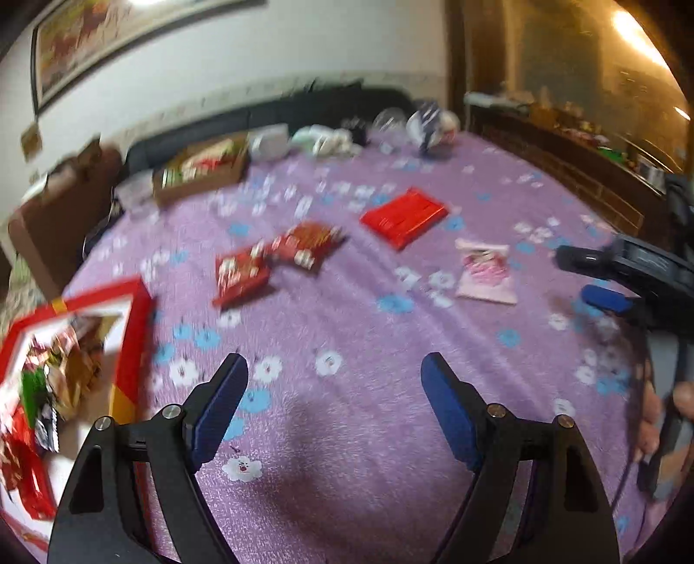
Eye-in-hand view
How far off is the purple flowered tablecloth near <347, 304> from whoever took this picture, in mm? 210 mm
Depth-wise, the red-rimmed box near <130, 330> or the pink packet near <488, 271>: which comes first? The red-rimmed box
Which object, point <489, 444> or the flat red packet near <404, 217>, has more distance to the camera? The flat red packet near <404, 217>
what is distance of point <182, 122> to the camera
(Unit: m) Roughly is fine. 1.27 m
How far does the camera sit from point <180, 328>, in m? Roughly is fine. 0.20 m
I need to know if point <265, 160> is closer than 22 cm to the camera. No
